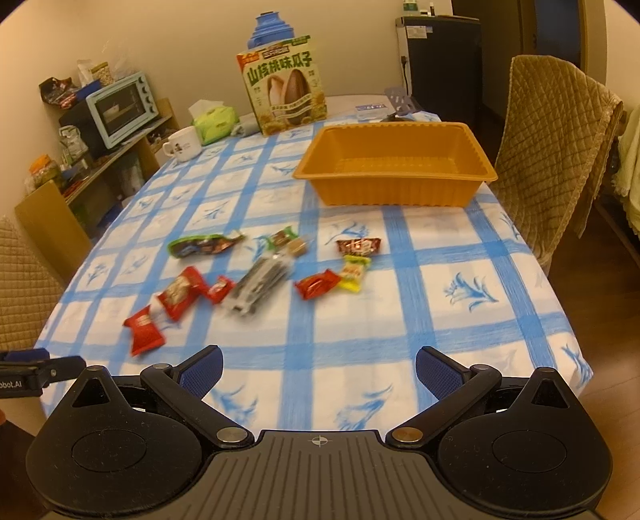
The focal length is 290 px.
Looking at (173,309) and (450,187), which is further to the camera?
(450,187)

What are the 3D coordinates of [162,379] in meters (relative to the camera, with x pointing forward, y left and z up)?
(0.077, 0.047, -0.031)

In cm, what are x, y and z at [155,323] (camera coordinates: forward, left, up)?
(34.1, 21.0, -6.0)

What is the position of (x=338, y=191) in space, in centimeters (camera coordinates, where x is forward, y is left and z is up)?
(41.0, -2.7, 12.0)

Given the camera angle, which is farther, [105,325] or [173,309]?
[105,325]

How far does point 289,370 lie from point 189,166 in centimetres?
67.0

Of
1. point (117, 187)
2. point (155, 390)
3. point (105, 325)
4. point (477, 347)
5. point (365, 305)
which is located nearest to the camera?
point (155, 390)

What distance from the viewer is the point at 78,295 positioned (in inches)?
16.78

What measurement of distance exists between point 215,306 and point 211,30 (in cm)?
146.1

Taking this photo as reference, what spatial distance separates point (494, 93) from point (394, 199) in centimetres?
309.9

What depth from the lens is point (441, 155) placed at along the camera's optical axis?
49.0 centimetres

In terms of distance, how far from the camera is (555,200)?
627 mm

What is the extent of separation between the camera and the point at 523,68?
1.905 feet

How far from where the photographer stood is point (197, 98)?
1.302 m

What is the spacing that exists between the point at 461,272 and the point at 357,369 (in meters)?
0.161

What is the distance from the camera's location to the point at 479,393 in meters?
0.070

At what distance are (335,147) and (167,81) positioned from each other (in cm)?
135.3

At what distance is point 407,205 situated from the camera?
0.409 metres

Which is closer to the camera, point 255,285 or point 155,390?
point 155,390

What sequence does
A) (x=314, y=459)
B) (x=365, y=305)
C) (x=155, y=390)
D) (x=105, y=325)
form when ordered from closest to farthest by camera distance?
(x=314, y=459), (x=155, y=390), (x=365, y=305), (x=105, y=325)

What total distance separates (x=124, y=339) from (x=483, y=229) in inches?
19.60

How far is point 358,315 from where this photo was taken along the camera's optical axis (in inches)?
11.79

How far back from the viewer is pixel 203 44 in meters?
1.071
